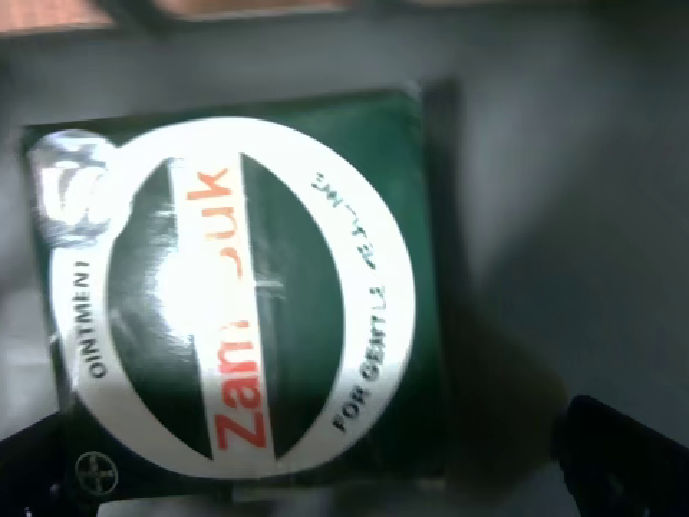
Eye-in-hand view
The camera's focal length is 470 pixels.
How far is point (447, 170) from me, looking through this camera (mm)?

91 millimetres

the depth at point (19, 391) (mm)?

97 millimetres

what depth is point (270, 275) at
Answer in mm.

71 millimetres

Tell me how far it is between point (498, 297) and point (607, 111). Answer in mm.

41 millimetres

